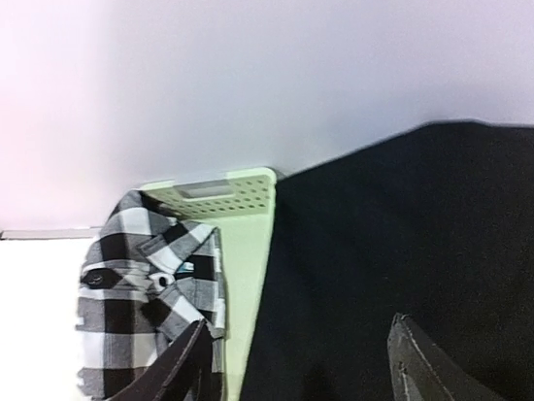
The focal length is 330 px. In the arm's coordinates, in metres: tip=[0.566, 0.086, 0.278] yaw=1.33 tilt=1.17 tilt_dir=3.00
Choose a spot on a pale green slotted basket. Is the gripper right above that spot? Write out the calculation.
Pale green slotted basket: pixel (242, 211)
Where the gripper would land: (338, 365)
Error right in the picture: about -0.139 m
Error up in the picture: about 0.230 m
Picture right, in the arm's axes = (cos(yaw), sin(yaw)) = (cos(1.33), sin(1.33)) = (0.238, 0.971)
Picture up, in the arm's axes = (-sin(yaw), cos(yaw)) = (-0.971, 0.238)
Move = error right * picture right + error up * picture up = -0.139 * (0.238, 0.971) + 0.230 * (-0.971, 0.238) = (-0.256, -0.080) m
New position = tip + move = (0.566, 0.086) + (-0.256, -0.080) = (0.310, 0.006) m
Distance to move = sqrt((-0.256)^2 + (-0.080)^2) = 0.268 m
Lined up (within 0.02 m)? 0.268 >= 0.02, so no
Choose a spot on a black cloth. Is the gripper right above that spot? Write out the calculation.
Black cloth: pixel (462, 226)
Where the gripper would land: (338, 365)
Error right in the picture: about 0.083 m
Error up in the picture: about 0.071 m
Picture right, in the arm's axes = (cos(yaw), sin(yaw)) = (cos(1.33), sin(1.33)) = (0.238, 0.971)
Picture up, in the arm's axes = (-sin(yaw), cos(yaw)) = (-0.971, 0.238)
Move = error right * picture right + error up * picture up = 0.083 * (0.238, 0.971) + 0.071 * (-0.971, 0.238) = (-0.049, 0.097) m
New position = tip + move = (0.566, 0.086) + (-0.049, 0.097) = (0.517, 0.183) m
Distance to move = sqrt((-0.049)^2 + 0.097^2) = 0.109 m
Lined up (within 0.02 m)? 0.109 >= 0.02, so no
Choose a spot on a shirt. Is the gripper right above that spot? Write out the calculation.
Shirt: pixel (151, 280)
Where the gripper would land: (338, 365)
Error right in the picture: about -0.234 m
Error up in the picture: about 0.115 m
Picture right, in the arm's axes = (cos(yaw), sin(yaw)) = (cos(1.33), sin(1.33)) = (0.238, 0.971)
Picture up, in the arm's axes = (-sin(yaw), cos(yaw)) = (-0.971, 0.238)
Move = error right * picture right + error up * picture up = -0.234 * (0.238, 0.971) + 0.115 * (-0.971, 0.238) = (-0.167, -0.200) m
New position = tip + move = (0.566, 0.086) + (-0.167, -0.200) = (0.399, -0.114) m
Distance to move = sqrt((-0.167)^2 + (-0.200)^2) = 0.261 m
Lined up (within 0.02 m)? 0.261 >= 0.02, so no
